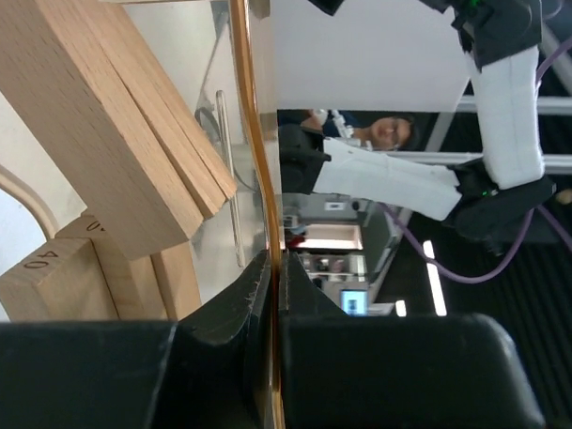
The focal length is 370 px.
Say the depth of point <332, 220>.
165.8 inches from the camera.
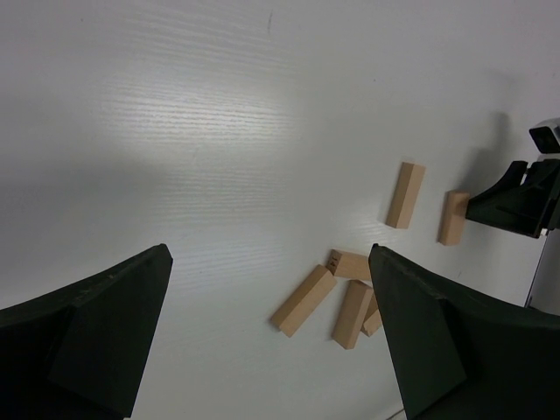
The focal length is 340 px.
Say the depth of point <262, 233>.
11.8 inches from the camera.
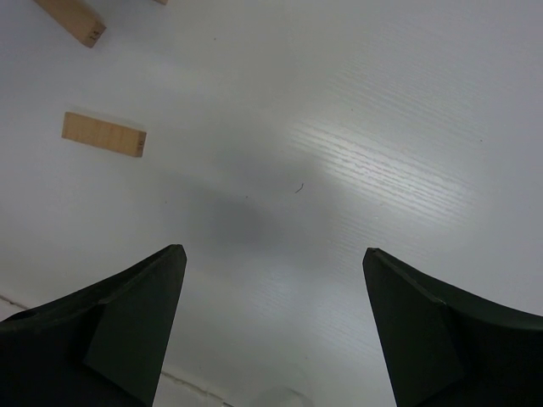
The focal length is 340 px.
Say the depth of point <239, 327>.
13.1 inches from the camera.
